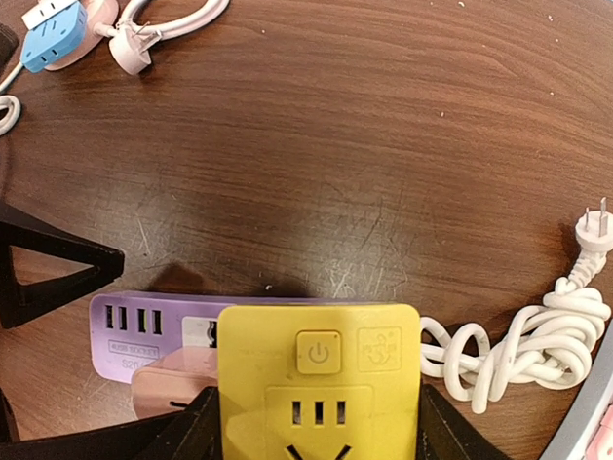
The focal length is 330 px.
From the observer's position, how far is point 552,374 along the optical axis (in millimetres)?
139

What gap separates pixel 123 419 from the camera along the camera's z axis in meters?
0.172

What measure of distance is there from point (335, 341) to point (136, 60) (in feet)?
0.769

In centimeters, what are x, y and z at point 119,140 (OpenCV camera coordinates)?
(-13.8, -6.5, 21.1)

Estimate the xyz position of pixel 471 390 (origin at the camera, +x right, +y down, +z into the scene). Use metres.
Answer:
(0.087, 0.085, 0.146)

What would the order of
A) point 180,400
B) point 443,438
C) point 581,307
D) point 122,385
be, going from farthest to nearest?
1. point 122,385
2. point 581,307
3. point 180,400
4. point 443,438

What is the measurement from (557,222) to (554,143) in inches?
2.53

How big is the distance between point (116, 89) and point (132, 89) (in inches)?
0.66

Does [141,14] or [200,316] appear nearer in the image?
[200,316]

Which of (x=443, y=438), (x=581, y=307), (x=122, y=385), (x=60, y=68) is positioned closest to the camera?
(x=443, y=438)

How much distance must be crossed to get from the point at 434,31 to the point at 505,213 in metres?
0.157

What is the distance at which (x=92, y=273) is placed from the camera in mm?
141

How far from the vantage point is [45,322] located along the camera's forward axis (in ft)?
0.609

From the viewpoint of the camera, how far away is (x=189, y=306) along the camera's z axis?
0.155 metres

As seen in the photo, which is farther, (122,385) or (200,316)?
(122,385)

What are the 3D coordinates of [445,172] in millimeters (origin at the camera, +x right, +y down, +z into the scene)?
(90, -37, 198)

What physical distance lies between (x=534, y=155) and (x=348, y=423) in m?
0.223

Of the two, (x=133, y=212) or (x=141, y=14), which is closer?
(x=133, y=212)

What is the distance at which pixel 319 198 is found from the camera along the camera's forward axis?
0.645 feet

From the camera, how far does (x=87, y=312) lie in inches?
7.35

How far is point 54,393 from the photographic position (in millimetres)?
175

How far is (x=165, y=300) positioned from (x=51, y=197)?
0.491ft

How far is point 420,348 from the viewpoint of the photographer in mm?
87
